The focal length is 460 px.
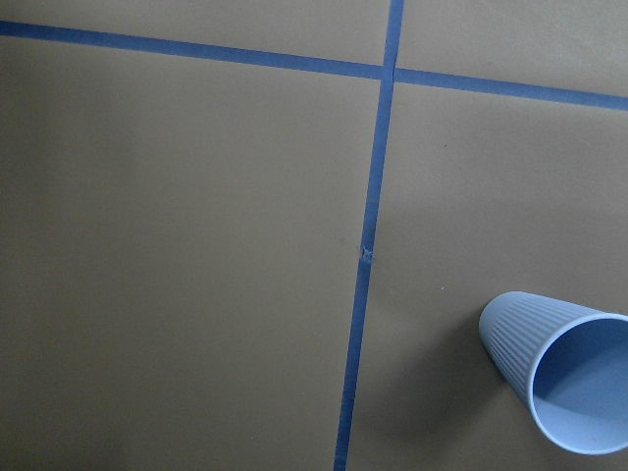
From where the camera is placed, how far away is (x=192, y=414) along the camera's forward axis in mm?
355

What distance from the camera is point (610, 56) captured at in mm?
339

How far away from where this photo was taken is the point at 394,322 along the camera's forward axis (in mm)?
354

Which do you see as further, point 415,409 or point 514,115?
point 415,409

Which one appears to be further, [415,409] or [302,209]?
[415,409]

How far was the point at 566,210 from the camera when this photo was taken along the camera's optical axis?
1.149 ft

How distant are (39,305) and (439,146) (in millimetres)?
320

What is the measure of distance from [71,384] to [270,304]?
0.16m

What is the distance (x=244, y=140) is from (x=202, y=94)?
4.4cm

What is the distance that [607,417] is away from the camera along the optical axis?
272 millimetres

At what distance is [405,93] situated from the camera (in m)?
0.34

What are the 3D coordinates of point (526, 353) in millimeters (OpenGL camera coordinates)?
(123, -67, -264)

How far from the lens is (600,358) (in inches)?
11.55

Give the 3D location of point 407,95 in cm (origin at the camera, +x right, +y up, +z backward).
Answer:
(6.8, 10.5, -33.5)

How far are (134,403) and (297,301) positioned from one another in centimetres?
14.9

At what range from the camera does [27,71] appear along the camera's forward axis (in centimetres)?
32.0

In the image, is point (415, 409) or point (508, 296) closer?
point (508, 296)

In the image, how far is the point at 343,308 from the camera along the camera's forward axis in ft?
1.15

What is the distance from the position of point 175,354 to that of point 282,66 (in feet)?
0.75

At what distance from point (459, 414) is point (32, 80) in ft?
1.33

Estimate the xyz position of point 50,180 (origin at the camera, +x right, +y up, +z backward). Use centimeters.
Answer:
(-19.1, 4.2, -32.9)
